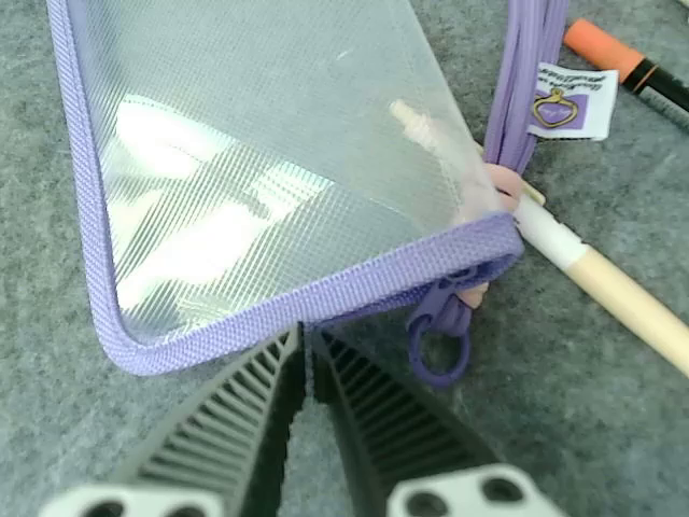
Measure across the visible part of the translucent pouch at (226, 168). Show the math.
True span ≈ 13.7 cm
Opposite edges: (76, 190), (469, 134)
Span in pixels = √((469 - 76)² + (190 - 134)²) = 397 px
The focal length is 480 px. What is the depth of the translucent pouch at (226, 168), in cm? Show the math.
Distance = focal length · true span / span in pixels = 480 · 13.7 / 397 = 16.6 cm
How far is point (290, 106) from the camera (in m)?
0.174
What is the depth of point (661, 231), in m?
0.150
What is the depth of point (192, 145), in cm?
17.5
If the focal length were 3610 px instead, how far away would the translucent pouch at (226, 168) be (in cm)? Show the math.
Distance = focal length · true span / span in pixels = 3610 · 13.7 / 397 = 124.6 cm
